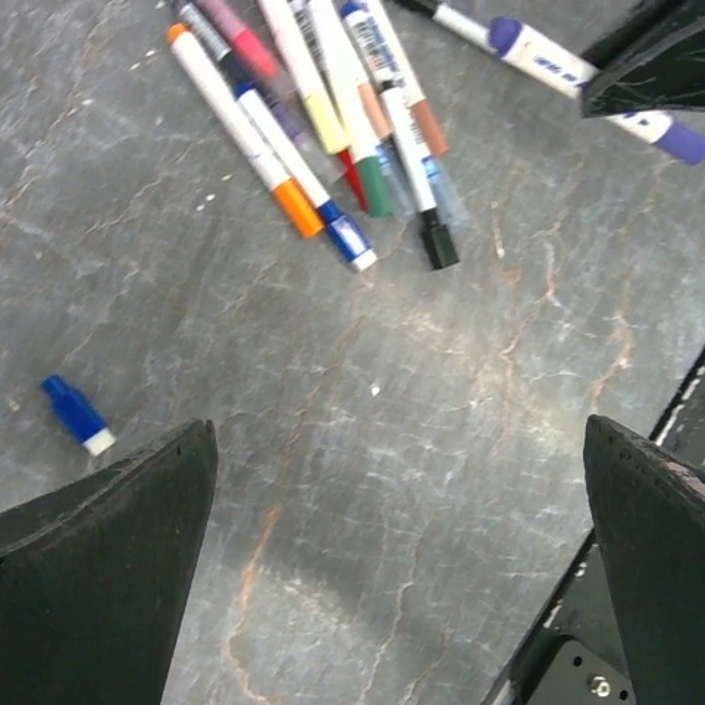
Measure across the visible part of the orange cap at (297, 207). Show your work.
Real span ≈ 3.1 cm
Edge pixels: (280, 184), (317, 234)
Span in pixels = √((317 − 280)² + (234 − 184)²) = 62 px
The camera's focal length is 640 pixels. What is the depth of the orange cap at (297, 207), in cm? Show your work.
Distance from the camera = focal length × real span ÷ span in pixels = 640 × 3.1 ÷ 62 = 32.0 cm
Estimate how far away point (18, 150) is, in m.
0.297
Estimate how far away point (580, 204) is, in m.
0.391
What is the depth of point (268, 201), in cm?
33.2
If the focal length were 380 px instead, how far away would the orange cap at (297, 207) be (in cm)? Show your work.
Distance from the camera = focal length × real span ÷ span in pixels = 380 × 3.1 ÷ 62 = 19.0 cm
